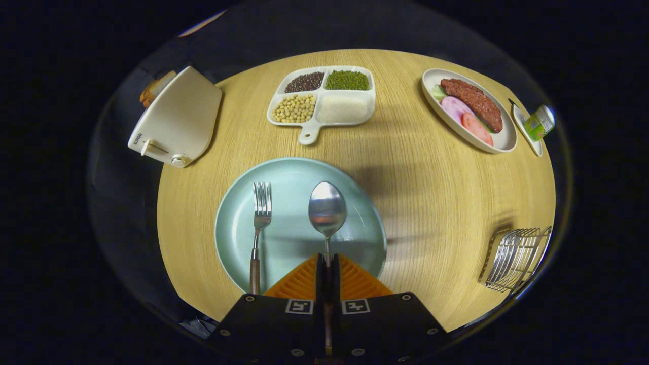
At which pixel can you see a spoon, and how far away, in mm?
[327, 208], 170 mm

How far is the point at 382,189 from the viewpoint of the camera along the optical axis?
0.19 m

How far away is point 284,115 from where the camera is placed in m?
0.22

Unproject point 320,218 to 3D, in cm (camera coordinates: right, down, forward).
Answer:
(-0.9, 3.5, 16.8)

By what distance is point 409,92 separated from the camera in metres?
0.20

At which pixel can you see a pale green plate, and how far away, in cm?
[238, 228], 19.3 cm

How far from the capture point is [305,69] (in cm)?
23.8

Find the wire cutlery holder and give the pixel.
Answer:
[514, 258]

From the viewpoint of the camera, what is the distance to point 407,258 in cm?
16.4

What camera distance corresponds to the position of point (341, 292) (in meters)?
0.08

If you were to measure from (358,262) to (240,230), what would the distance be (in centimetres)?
15.5

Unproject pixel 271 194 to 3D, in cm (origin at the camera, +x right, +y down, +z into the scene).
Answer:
(-7.1, 0.8, 19.7)

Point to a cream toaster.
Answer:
(177, 119)

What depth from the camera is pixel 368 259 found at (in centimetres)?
15.8

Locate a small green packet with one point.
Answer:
(540, 121)

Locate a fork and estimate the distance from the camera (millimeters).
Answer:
[260,213], 193 millimeters

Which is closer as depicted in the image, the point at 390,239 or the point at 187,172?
the point at 390,239

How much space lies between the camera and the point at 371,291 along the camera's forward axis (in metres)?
0.08

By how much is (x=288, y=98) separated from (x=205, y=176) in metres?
0.21

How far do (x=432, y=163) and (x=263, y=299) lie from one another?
0.742 feet

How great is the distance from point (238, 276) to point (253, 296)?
147mm

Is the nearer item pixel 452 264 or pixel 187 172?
pixel 452 264

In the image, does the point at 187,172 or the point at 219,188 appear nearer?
the point at 219,188
